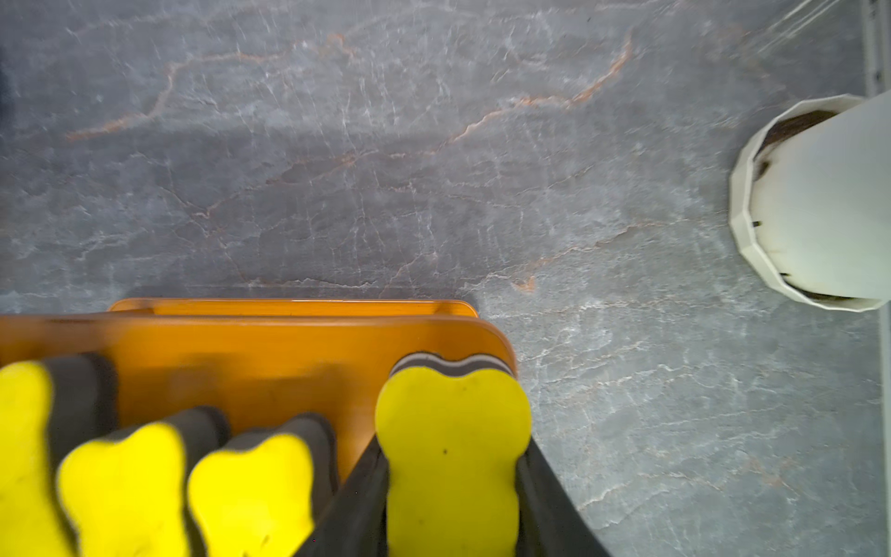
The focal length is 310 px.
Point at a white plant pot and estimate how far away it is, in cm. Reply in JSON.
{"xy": [809, 182], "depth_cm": 24.0}
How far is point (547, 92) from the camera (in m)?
0.272
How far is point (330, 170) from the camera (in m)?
0.265
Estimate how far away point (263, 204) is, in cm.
26.3
